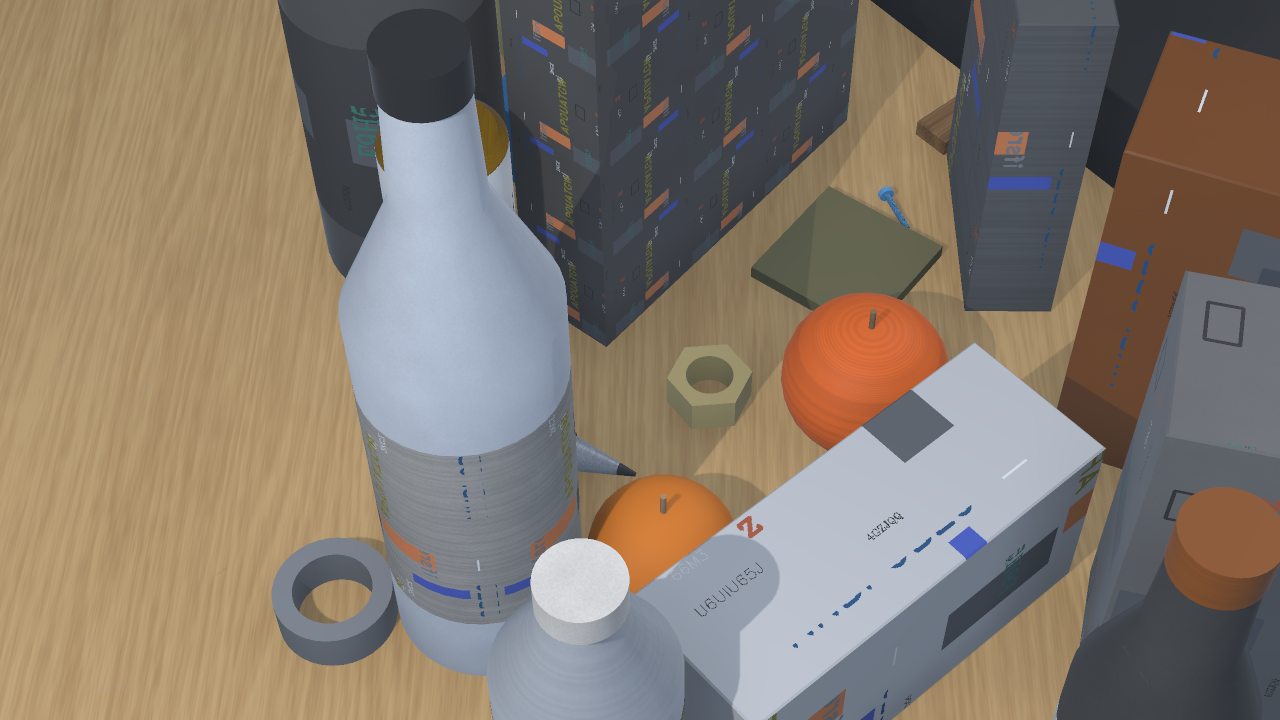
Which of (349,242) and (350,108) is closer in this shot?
(350,108)

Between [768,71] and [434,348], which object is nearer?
[434,348]

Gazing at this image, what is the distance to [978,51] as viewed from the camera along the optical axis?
2.803ft

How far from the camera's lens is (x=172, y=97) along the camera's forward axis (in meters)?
0.983

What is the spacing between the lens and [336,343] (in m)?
0.886

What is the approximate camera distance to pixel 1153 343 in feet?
2.534

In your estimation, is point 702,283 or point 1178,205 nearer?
point 1178,205

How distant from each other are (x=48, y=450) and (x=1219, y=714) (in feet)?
1.660

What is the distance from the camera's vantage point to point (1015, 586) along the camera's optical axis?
76.9 cm

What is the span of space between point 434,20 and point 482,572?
9.03 inches

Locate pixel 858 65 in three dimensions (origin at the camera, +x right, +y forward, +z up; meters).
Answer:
(0.110, 0.993, 0.148)

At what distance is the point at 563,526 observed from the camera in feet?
2.398

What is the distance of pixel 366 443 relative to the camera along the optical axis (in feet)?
2.277

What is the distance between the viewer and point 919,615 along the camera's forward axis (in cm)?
71.1

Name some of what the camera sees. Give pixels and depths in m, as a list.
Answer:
- box (884, 554): 0.709 m

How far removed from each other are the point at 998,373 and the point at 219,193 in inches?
15.52

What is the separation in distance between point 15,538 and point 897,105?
461 millimetres

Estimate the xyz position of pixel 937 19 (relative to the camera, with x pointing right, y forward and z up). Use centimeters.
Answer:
(14.8, 98.3, 16.9)
